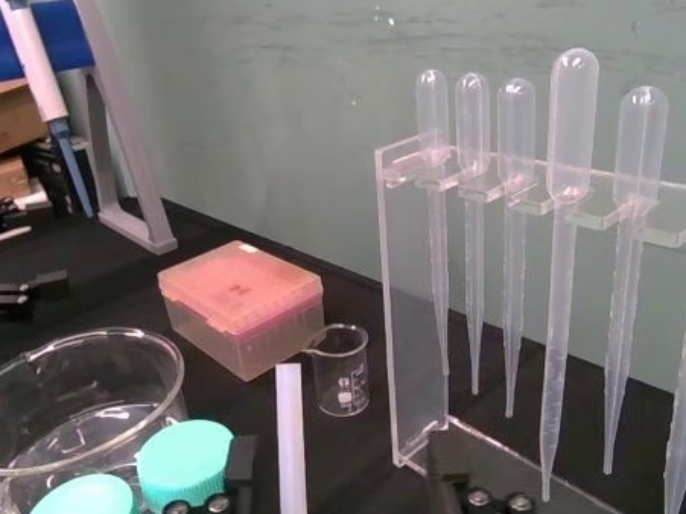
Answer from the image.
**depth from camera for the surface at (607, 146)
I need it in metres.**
Maybe 0.629 m.

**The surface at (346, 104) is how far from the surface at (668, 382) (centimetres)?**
Approximately 54.9 cm.

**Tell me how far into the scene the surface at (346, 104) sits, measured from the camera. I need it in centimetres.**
About 88.8 cm.

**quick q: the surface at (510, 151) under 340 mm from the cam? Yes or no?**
Yes

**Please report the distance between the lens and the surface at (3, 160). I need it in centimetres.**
Looks like 167.2 cm.

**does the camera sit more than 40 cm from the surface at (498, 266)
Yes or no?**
Yes

